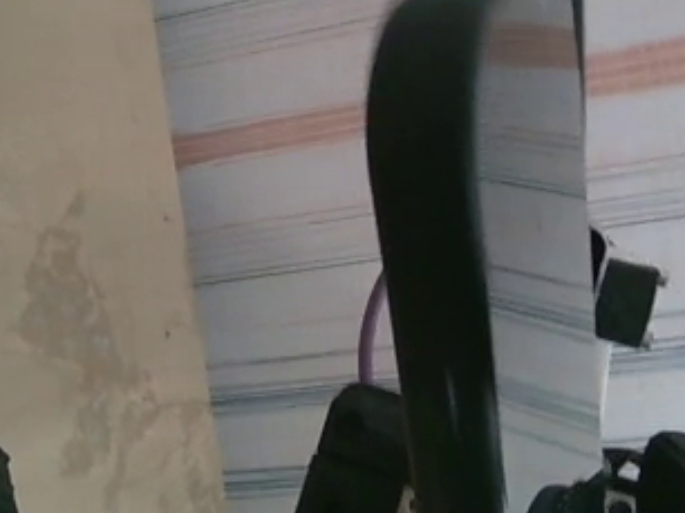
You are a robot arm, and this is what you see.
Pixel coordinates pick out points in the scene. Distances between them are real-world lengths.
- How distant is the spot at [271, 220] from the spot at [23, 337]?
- 312 millimeters
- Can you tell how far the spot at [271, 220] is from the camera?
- 757 millimeters
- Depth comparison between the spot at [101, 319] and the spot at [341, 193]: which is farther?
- The spot at [341, 193]
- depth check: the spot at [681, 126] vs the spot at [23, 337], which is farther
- The spot at [681, 126]
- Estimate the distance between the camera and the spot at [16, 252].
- 478 millimeters
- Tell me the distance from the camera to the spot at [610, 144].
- 692 millimeters
